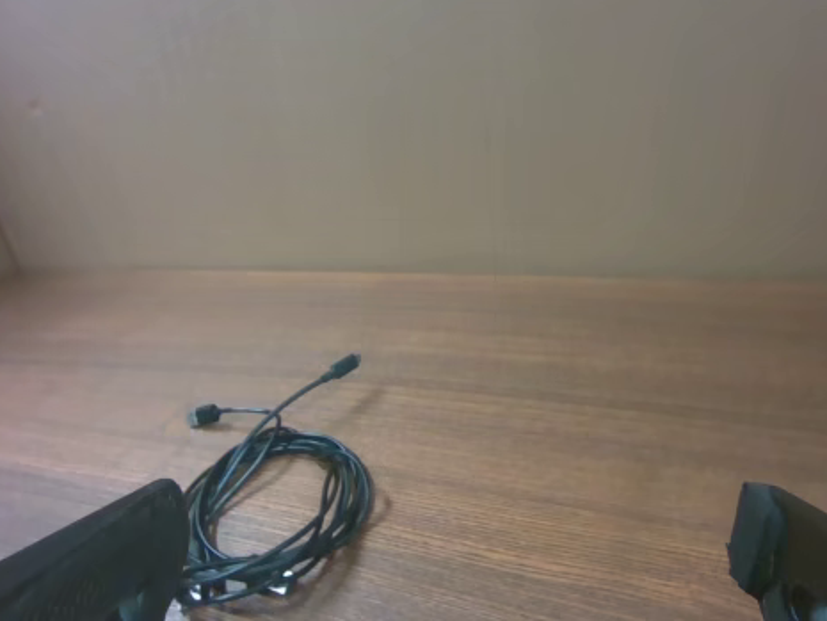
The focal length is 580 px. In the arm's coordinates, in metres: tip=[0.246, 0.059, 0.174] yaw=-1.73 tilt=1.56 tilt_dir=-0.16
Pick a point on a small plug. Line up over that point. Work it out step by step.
Small plug: at (203, 415)
Spot straight below the gripper: below the picture
Offset right in the picture ≈ -0.233 m
Offset up in the picture ≈ 0.299 m
Picture right, in the arm's axes = (cos(yaw), sin(yaw)) = (cos(-1.73), sin(-1.73)) = (-0.159, -0.987)
Picture up, in the arm's axes = (-sin(yaw), cos(yaw)) = (0.987, -0.159)
Move = offset right · picture right + offset up · picture up = -0.233 · (-0.159, -0.987) + 0.299 · (0.987, -0.159) = (0.332, 0.182) m
Goal = tip + move = (0.246, 0.059) + (0.332, 0.182) = (0.578, 0.241) m
Distance to move = √(0.332² + 0.182²) = 0.379 m
Already lined up (within 0.02 m)? 0.379 ≥ 0.02, so no
